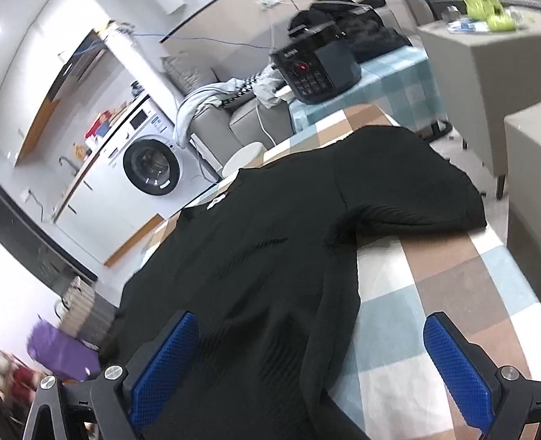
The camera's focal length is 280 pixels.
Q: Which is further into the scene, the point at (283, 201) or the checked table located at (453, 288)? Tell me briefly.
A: the point at (283, 201)
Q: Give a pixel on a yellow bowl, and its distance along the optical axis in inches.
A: The camera can't see the yellow bowl from here.
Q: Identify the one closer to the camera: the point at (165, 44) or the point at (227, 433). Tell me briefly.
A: Pretty sure it's the point at (227, 433).
